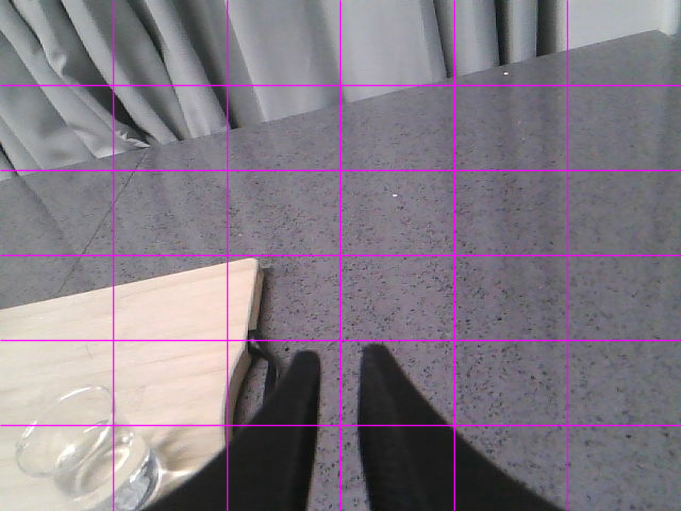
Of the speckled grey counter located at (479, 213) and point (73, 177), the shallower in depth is the speckled grey counter located at (479, 213).
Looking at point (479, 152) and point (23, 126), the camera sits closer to point (479, 152).
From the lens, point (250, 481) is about 6.7 centimetres away.
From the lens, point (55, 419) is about 27.8 centimetres away.
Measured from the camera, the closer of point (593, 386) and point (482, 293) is point (593, 386).
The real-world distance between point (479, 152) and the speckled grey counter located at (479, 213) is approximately 10.1 centimetres.
